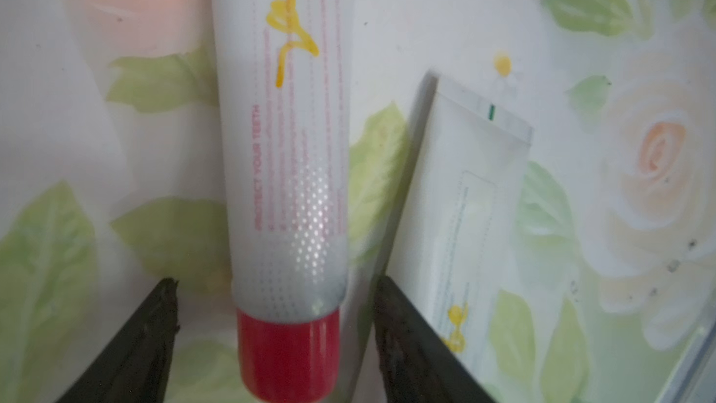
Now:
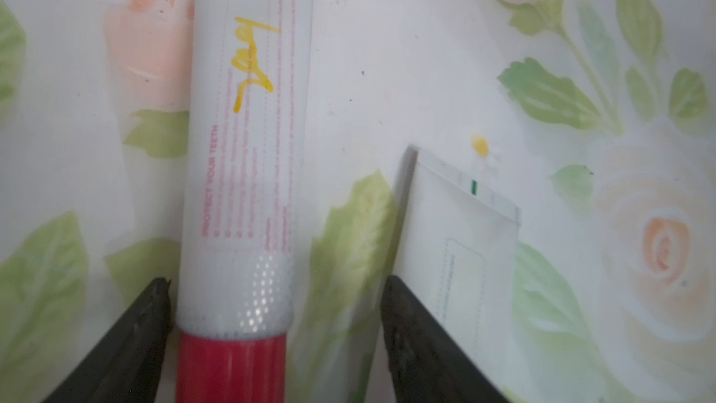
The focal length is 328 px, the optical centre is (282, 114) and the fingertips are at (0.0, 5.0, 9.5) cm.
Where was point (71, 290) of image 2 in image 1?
[82, 257]
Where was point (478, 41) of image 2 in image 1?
out of view
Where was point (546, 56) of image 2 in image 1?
out of view
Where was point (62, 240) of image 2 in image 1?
[60, 211]
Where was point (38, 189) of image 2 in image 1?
[18, 162]
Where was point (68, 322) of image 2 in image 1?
[85, 285]
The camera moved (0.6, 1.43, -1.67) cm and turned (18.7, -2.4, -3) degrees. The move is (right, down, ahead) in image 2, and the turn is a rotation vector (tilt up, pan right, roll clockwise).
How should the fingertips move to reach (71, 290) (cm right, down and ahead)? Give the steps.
Same point in image 1: (82, 257)
Lens distortion: small
Corrected for the turn = (82, 257) rotated by (-18.7, 2.4, 3) degrees = (47, 391)
Parallax in y = 391 − 290 = 101 px
Pixels from centre = 391 − 114 = 277 px
Depth = (focal length × move down − pixels from centre × move ahead) / parallax = (328 × 1.43 − 277 × (-1.67)) / 101 = (469.04 − (-462.59)) / 101 = 931.63 / 101 = 9.2 cm
Right of the camera ≈ -5.9 cm
Down from the camera ≈ 4.6 cm
Offset = (right, down, depth) − fingertips = (-5.9, 4.6, 9.2) − (0.0, 5.0, 9.5) = (-5.9, -0.4, -0.3) cm
Would closing now pinch that exact spot? no
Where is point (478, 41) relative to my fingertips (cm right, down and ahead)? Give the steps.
Same point in image 1: out of view, so can't triangulate
Depth by eye ≈ 14.5 cm
Right of the camera ≈ 8.7 cm
Down from the camera ≈ -3.0 cm
Offset = (right, down, depth) − fingertips = (8.7, -3.0, 14.5) − (0.0, 5.0, 9.5) = (8.7, -8.0, 5.0) cm
Would closing now pinch that exact spot? no
